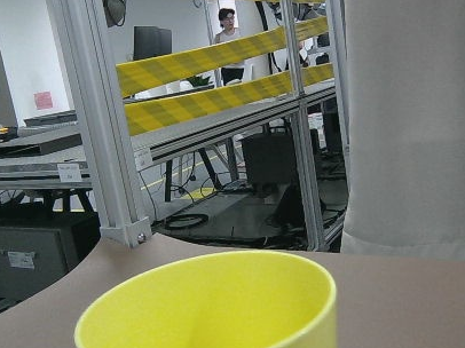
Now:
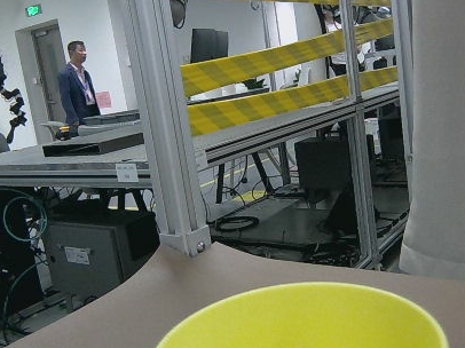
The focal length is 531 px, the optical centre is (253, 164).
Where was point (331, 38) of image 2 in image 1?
[273, 34]
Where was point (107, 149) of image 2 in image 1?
[48, 150]
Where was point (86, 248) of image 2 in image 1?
[30, 252]
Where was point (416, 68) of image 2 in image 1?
[349, 62]
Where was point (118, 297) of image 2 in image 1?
[60, 289]
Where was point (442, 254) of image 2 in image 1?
[379, 239]
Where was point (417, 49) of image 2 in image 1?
[350, 44]
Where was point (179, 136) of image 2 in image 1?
[116, 133]
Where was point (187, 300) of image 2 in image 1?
hidden
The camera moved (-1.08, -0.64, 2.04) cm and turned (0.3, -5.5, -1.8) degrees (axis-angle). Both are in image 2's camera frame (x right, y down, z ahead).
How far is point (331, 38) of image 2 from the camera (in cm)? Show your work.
In image 1: (273, 34)
Lens distortion: small
Corrected for the turn = (273, 34) rotated by (-0.3, 5.5, 1.8) degrees = (328, 37)
Parallax in x = 328 - 331 = -3 px, too small to triangulate
Depth by eye ≈ 209.8 cm
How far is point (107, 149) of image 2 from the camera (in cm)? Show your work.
In image 1: (48, 150)
Lens distortion: small
Corrected for the turn = (48, 150) rotated by (-0.3, 5.5, 1.8) degrees = (105, 148)
Parallax in x = 105 - 107 = -2 px, too small to triangulate
Depth by eye ≈ 166.6 cm
